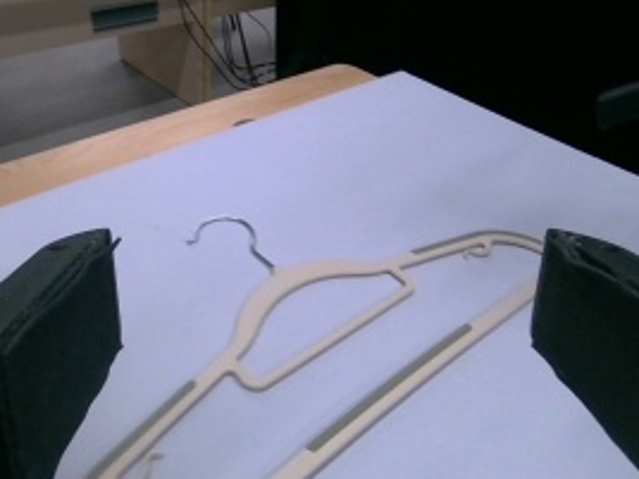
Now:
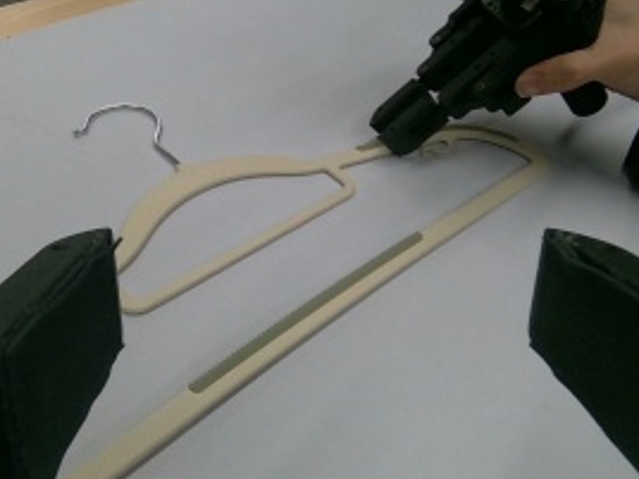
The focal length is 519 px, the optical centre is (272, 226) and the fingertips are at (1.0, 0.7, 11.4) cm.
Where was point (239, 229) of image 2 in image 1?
[326, 323]
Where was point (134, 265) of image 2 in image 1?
[251, 351]
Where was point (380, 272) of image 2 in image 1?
[440, 358]
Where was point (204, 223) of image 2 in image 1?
[298, 317]
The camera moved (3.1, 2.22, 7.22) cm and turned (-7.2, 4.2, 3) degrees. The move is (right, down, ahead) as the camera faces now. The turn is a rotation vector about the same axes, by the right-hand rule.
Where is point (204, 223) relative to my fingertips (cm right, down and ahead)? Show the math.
Match in image 1: (298, 317)
Lens distortion: small
Corrected for the turn = (298, 317) rotated by (7.2, -4.2, -3) degrees = (263, 250)
Shift in x = 263 - 204 = 59 px
Pixels from centre = 263 - 272 = -9 px
Depth = (focal length * move right - pixels from centre * move ahead) / shift = (519 * 3.1 - (-9) * 7.22) / 59 = (1608.9 - (-64.98)) / 59 = 1673.88 / 59 = 28.4 cm
Right of the camera = (x - centre x) * depth / focal length = (204 - 272) * 28.4 / 519 = -3.7 cm
Down from the camera = (y - centre y) * depth / focal length = (223 - 226) * 28.4 / 519 = -0.2 cm
Offset = (right, down, depth) - fingertips = (-3.7, -0.2, 28.4) - (1.0, 0.7, 11.4) = (-4.7, -0.9, 17.0) cm
Would closing now pinch that exact spot? no
